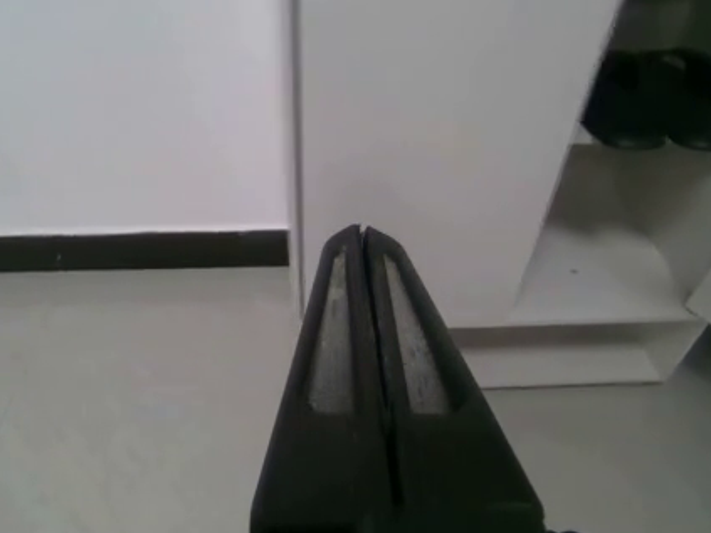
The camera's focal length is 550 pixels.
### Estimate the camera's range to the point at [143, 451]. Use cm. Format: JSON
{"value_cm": 67.5}

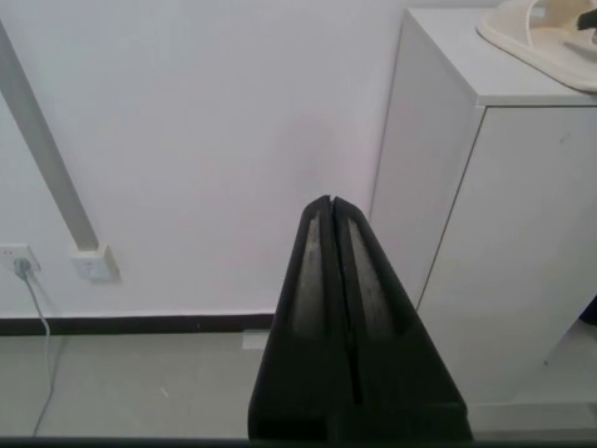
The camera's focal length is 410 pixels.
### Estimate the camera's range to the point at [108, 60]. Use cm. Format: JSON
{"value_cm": 62.2}

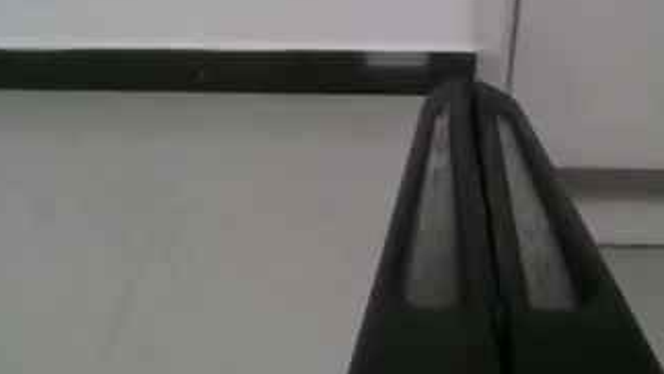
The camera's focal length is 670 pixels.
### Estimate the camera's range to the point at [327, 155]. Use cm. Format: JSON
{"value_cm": 88.0}

